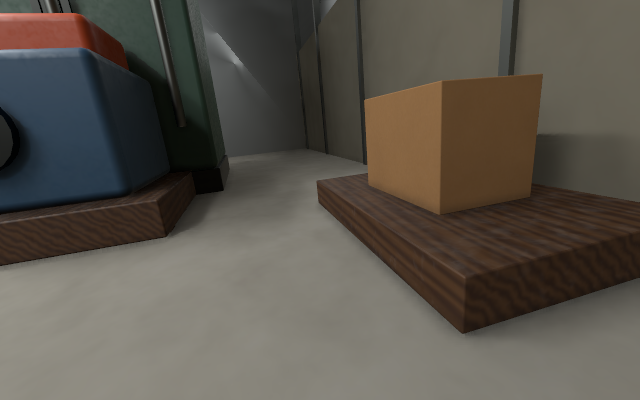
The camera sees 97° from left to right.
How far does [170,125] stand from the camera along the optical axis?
1988 millimetres

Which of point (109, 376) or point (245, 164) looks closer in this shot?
point (109, 376)

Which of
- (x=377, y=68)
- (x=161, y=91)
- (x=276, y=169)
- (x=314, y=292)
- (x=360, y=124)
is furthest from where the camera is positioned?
(x=276, y=169)

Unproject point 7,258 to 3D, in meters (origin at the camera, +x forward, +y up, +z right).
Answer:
(1.130, -0.235, -1.254)

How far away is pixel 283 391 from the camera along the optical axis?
0.478 m

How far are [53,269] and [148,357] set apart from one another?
2.630 feet

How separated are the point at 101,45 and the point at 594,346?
2155 millimetres

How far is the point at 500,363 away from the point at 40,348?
0.963 meters

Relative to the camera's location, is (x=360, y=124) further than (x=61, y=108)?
Yes

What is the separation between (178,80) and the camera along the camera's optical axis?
1.938 meters

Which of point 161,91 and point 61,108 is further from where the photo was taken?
point 161,91

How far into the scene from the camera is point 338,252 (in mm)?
965

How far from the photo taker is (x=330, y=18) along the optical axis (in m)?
3.071

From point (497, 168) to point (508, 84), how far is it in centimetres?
24.1

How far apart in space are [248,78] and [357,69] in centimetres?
280.9

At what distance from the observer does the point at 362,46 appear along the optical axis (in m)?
2.453

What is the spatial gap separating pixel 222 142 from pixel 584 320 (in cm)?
302.8

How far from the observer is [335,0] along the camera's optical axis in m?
2.986

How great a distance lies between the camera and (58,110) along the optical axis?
1164 mm

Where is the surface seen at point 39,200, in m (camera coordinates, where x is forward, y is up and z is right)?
(1.219, -0.002, -1.214)

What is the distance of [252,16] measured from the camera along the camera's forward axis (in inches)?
181.06

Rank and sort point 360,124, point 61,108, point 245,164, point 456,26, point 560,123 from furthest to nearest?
1. point 245,164
2. point 360,124
3. point 456,26
4. point 61,108
5. point 560,123

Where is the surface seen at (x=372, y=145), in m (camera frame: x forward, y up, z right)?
(1.205, 0.233, 0.225)
